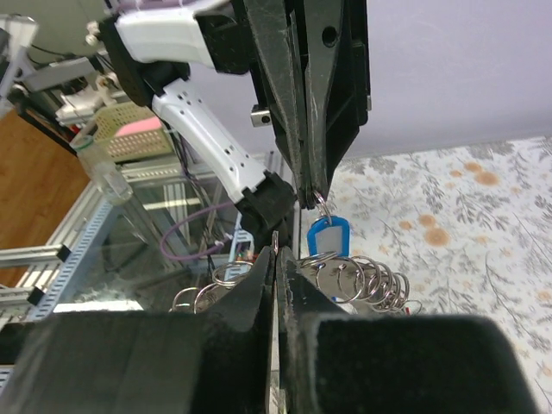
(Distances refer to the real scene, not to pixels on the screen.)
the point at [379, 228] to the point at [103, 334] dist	607 millimetres.
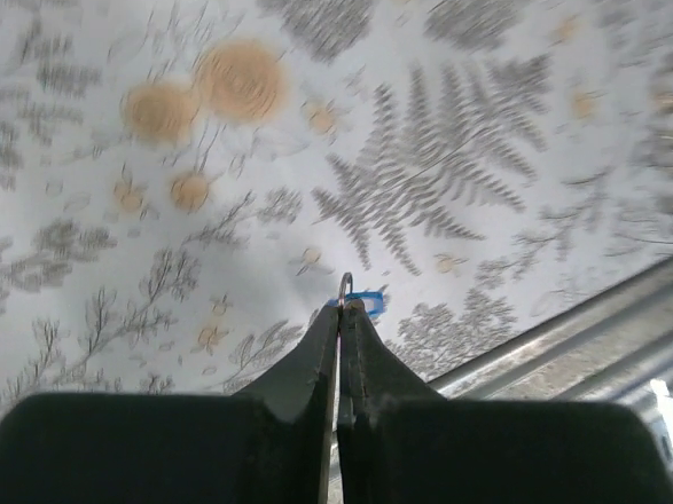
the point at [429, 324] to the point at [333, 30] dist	160 millimetres.
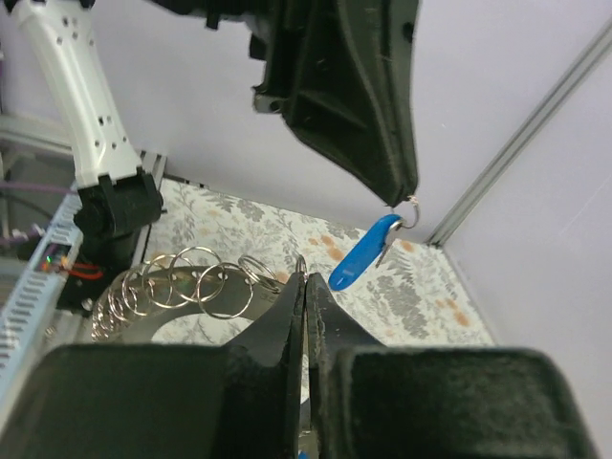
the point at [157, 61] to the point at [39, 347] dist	492 millimetres.
